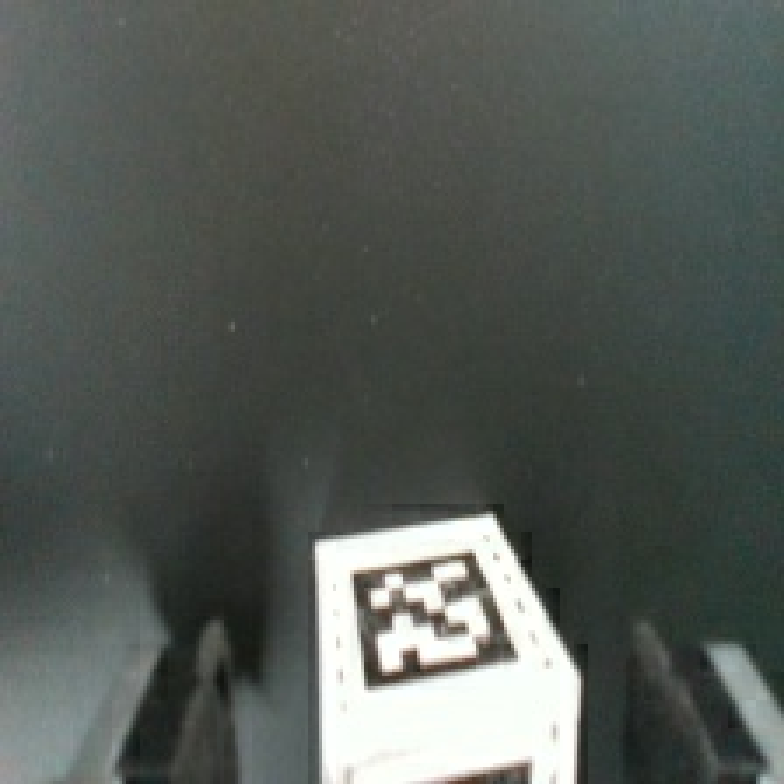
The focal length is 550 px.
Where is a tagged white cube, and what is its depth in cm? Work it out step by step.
Pixel: (439, 656)
Edges: (318, 654), (566, 648)
Span in the image = √((566 - 318)² + (654 - 648)²) = 248 px
True span ≈ 3.3 cm
Distance from the camera = focal length × true span / span in the image = 550 × 3.3 / 248 = 7.3 cm
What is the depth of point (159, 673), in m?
0.07
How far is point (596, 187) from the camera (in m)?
0.09
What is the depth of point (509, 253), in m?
0.09
